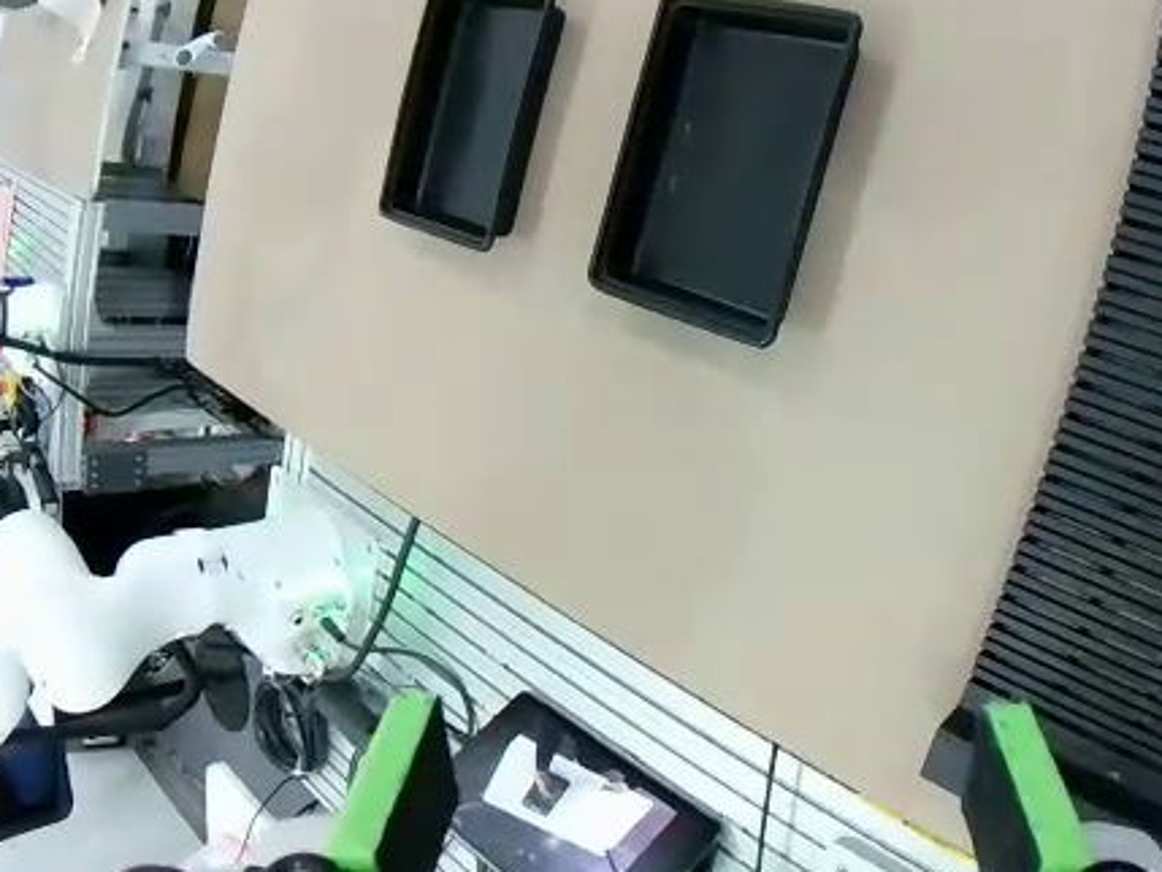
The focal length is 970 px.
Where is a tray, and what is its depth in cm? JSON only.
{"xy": [740, 96], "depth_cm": 55.2}
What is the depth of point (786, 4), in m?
0.498
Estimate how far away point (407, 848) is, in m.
0.112
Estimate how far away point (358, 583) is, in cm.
103.5
